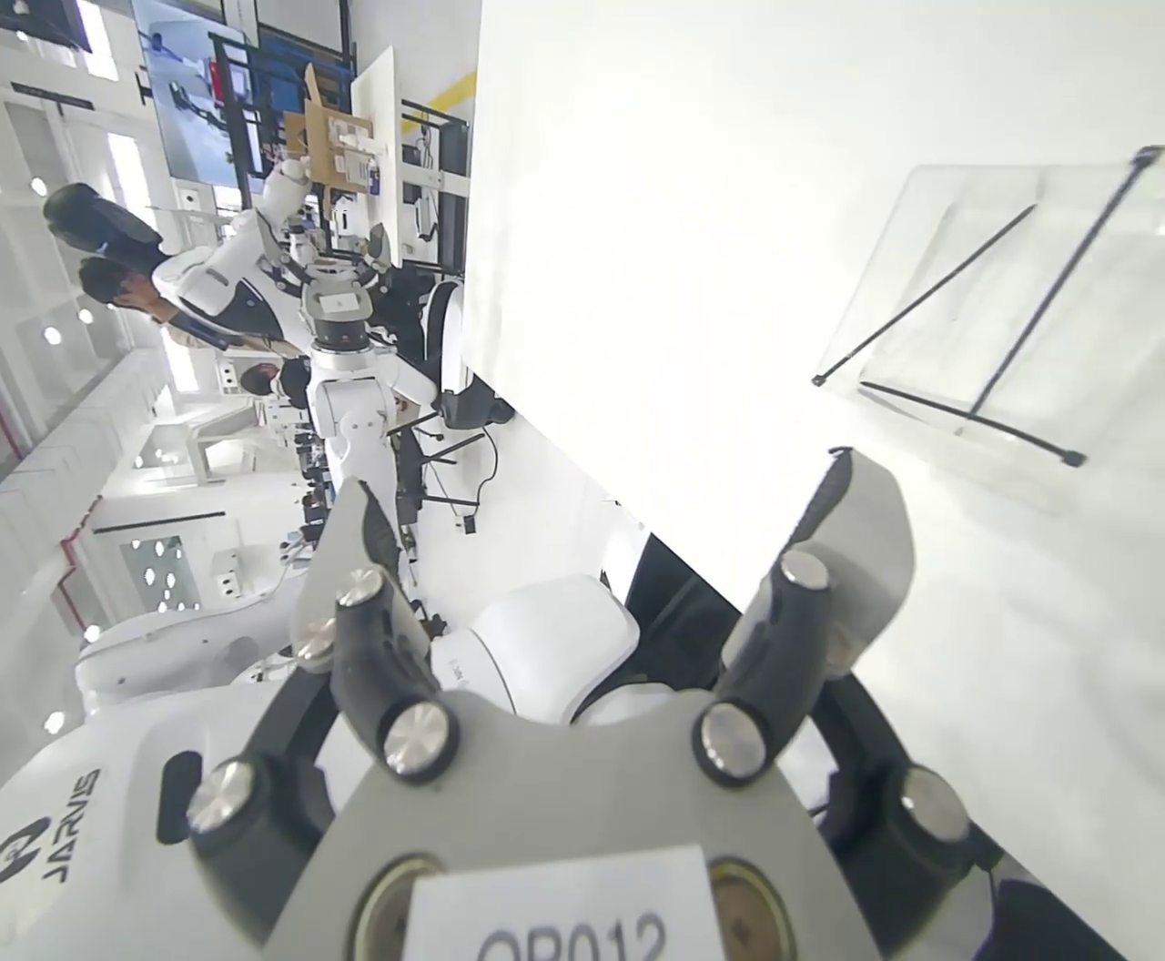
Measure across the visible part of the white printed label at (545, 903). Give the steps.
Physical span ≈ 3.2 cm
Opposite edges: (411, 903), (713, 903)
Span in pixels = 713 − 411 = 302 px
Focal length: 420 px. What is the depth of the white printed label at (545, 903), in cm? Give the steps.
Depth = focal length × physical span / span in pixels = 420 × 3.2 / 302 = 4.5 cm
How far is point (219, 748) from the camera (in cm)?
34.6
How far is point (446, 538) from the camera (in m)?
3.577
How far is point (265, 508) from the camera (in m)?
4.858
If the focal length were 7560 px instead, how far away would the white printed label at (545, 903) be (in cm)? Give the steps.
Depth = focal length × physical span / span in pixels = 7560 × 3.2 / 302 = 80.1 cm
